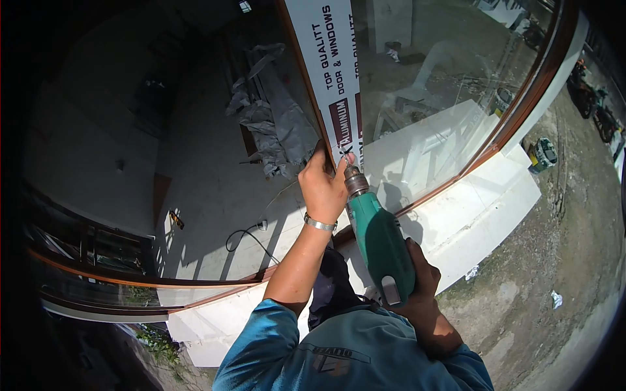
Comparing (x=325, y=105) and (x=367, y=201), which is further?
(x=367, y=201)

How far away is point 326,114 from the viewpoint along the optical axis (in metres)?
0.224

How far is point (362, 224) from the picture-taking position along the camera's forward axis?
0.763 feet

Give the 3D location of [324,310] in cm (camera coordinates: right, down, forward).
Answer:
(-2.1, 35.6, 53.3)

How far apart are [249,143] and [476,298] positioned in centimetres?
229.2

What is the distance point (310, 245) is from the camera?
30.5cm

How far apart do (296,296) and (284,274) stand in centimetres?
4.4

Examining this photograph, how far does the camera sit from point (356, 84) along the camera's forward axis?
0.656ft

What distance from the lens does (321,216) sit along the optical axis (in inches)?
11.77

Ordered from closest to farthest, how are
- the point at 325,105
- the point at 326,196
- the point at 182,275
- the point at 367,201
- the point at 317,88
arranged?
the point at 317,88 → the point at 325,105 → the point at 367,201 → the point at 326,196 → the point at 182,275

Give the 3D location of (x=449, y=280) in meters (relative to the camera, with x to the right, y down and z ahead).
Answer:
(0.837, 0.627, 1.152)

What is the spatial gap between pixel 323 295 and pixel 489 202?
139.3cm

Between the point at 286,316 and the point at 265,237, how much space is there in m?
1.074

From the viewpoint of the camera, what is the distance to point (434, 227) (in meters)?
1.139

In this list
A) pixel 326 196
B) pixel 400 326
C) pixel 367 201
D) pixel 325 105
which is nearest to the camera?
pixel 325 105

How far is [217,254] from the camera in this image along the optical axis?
1.260m

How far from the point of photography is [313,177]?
0.286 meters

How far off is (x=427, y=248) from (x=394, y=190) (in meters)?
0.440

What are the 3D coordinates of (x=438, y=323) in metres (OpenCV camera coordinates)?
(0.183, 0.223, 0.252)

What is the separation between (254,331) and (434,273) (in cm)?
26.9

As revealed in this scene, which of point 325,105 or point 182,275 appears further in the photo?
point 182,275

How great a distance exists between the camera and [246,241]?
4.206 feet
